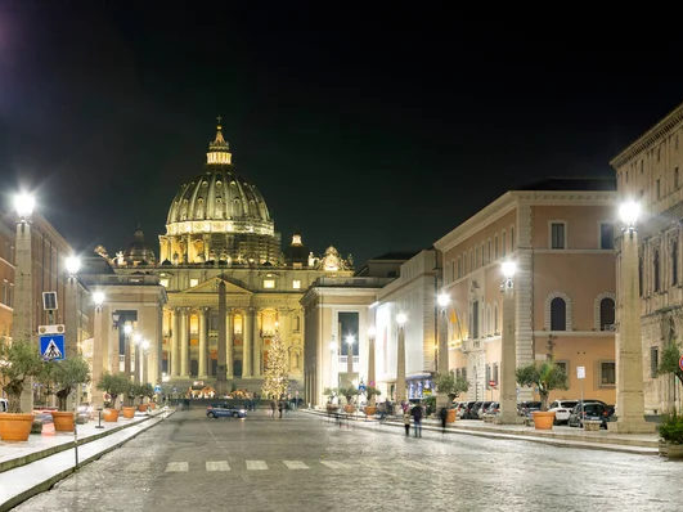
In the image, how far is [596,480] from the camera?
988 inches

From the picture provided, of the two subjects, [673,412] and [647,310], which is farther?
[647,310]

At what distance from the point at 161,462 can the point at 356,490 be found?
11509 millimetres

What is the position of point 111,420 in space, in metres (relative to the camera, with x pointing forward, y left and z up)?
(75.94, 12.61, -8.98)

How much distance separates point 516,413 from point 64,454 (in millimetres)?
31190

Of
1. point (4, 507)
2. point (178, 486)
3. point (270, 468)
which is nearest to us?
point (4, 507)

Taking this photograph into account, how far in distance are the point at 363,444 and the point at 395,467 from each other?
48.4 feet

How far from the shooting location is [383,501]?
20863mm

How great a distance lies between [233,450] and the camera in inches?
1559

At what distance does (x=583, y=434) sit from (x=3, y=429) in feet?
64.6

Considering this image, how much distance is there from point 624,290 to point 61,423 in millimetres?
21660

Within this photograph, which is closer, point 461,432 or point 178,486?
point 178,486

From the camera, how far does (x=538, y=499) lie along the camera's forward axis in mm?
20937

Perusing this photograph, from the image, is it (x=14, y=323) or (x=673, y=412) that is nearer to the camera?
(x=673, y=412)

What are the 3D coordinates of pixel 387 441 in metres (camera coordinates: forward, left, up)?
(47.23, -1.58, -6.33)

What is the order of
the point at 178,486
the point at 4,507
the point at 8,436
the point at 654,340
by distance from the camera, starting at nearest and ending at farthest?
the point at 4,507 < the point at 178,486 < the point at 8,436 < the point at 654,340

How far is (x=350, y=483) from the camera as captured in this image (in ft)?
81.6

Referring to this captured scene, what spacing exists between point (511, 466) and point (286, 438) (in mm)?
22730

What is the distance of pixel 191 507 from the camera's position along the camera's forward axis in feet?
65.6

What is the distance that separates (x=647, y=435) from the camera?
4327 cm

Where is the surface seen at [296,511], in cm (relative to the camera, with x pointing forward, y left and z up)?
(1920, 62, -353)

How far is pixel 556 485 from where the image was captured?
78.1 ft

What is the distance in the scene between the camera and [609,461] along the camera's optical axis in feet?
105
